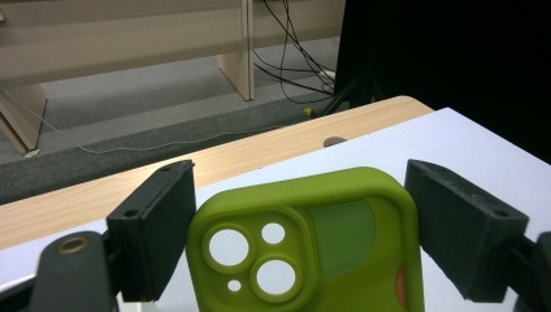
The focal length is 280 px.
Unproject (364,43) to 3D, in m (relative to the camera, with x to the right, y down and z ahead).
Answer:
(0.420, -0.531, 1.319)

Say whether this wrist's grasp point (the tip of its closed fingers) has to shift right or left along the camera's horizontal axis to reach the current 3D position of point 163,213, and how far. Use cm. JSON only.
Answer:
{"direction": "left", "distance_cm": 3.9}

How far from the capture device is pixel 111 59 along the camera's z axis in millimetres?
1405

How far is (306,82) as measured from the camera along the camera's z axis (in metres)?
1.993

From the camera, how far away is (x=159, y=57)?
59.02 inches

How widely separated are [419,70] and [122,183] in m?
1.217

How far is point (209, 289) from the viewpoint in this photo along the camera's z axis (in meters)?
0.091

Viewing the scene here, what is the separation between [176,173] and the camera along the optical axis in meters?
0.087

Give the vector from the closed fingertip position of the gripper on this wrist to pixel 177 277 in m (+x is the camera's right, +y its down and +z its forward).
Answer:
(-0.109, 0.115, 0.172)

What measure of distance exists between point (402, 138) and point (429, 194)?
0.421 meters

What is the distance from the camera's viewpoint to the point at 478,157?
434 mm

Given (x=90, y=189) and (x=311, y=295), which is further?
(x=90, y=189)

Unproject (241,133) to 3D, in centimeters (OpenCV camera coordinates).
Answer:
(-18.8, -12.9, 156.0)

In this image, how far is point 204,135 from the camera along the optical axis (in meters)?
1.544

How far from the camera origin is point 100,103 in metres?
1.790

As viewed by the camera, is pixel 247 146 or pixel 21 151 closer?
pixel 247 146

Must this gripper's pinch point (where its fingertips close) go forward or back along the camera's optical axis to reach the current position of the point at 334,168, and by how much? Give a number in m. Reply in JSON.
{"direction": "forward", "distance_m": 0.305}

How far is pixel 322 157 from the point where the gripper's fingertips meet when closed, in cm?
32.6

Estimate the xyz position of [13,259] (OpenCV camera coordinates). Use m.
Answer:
(-0.272, 0.107, 0.292)

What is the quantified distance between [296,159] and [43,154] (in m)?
1.555

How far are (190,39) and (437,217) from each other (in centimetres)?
162.6

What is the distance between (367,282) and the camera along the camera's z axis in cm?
8.8

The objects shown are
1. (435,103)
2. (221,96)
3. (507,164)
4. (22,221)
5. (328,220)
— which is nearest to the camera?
(328,220)

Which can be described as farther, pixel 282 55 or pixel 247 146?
pixel 282 55

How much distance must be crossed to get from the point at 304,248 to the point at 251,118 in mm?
1606

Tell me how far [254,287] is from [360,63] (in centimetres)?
145.2

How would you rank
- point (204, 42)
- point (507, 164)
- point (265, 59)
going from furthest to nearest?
point (265, 59) > point (204, 42) > point (507, 164)
